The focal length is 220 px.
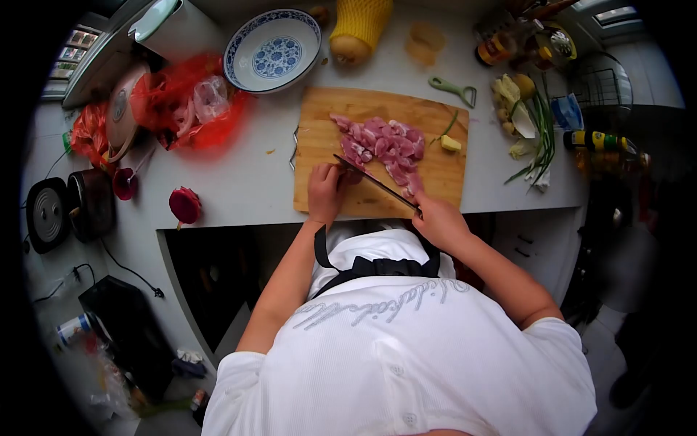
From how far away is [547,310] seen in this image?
0.25m

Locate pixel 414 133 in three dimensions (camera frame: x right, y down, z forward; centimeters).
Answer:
(11.3, -17.8, 44.9)

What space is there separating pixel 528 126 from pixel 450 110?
0.737 ft

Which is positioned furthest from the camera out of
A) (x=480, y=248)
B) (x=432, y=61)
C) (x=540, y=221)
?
(x=540, y=221)

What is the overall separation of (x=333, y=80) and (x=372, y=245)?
38.3 cm

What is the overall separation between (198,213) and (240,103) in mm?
280

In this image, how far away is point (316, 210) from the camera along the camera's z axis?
1.435 feet

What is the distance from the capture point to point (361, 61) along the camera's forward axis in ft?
1.31

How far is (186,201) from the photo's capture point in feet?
1.33

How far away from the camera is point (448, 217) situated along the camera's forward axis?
344 mm

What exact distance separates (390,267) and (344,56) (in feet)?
1.36

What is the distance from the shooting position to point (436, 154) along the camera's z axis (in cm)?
47.5

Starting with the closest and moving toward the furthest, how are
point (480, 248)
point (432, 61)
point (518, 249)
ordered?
point (480, 248)
point (432, 61)
point (518, 249)

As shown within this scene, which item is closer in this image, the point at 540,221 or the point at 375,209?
the point at 375,209

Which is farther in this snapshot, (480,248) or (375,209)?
(375,209)

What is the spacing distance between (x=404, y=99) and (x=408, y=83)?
0.220 ft

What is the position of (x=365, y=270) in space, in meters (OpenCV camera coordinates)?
(0.005, 0.082, 0.331)

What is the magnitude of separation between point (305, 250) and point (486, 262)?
320 millimetres

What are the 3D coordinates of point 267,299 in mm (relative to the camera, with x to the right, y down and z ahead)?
(-155, 136, 326)

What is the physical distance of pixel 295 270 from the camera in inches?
14.61

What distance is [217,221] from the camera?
49.6 cm

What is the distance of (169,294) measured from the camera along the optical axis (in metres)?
0.53

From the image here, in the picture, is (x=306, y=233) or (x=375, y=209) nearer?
(x=306, y=233)
